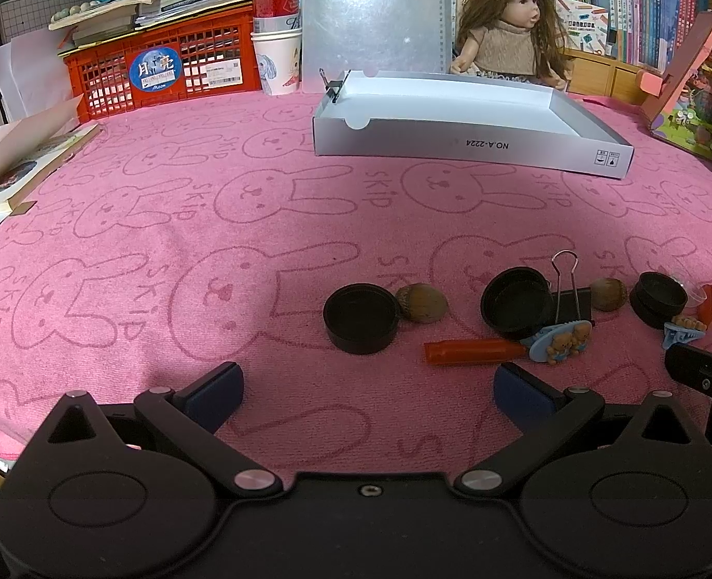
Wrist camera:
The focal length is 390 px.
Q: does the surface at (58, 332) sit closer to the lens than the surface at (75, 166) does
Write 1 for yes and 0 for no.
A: 1
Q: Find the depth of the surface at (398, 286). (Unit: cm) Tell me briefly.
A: Approximately 19.9 cm.
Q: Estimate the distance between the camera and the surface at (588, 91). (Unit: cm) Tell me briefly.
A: Its depth is about 54.6 cm.
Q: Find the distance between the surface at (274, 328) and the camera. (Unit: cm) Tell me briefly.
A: The surface at (274, 328) sits about 18.1 cm away.
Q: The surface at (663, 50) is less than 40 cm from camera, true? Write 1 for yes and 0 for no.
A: 0
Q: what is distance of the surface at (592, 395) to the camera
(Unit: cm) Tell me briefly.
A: Estimated at 8.5 cm.
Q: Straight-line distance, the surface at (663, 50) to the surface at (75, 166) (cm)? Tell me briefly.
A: Estimated: 104.8 cm.
